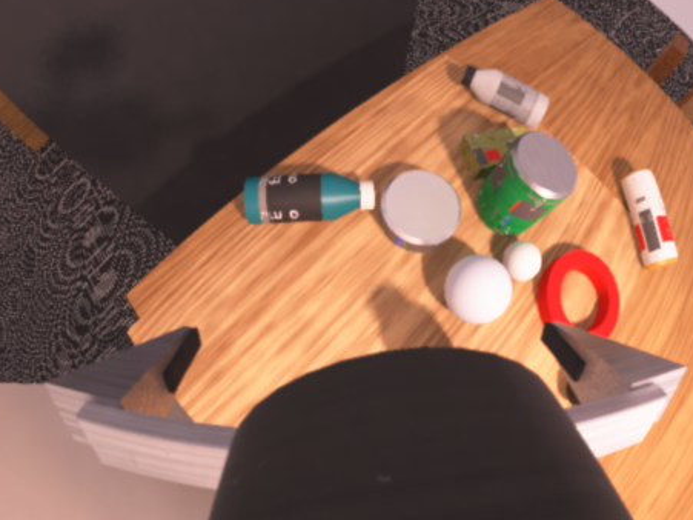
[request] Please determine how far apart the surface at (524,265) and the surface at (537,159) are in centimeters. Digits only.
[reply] 10.8
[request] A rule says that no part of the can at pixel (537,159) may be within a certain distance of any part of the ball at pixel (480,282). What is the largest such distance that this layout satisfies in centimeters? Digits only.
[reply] 4.7
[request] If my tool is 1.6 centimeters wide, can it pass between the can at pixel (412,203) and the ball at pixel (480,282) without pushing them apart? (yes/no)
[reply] Yes
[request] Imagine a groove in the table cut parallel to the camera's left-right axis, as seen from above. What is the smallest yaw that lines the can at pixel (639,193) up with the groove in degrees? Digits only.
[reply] 86
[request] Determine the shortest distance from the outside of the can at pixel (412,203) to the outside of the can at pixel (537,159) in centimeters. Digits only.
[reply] 3.0
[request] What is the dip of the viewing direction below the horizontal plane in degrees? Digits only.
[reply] 74
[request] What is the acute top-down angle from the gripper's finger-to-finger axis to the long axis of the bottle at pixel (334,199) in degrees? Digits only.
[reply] 3
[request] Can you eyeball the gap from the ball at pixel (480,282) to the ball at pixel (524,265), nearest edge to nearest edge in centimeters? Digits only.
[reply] 1.5
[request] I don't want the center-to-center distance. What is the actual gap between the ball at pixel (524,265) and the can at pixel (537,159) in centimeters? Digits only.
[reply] 1.1
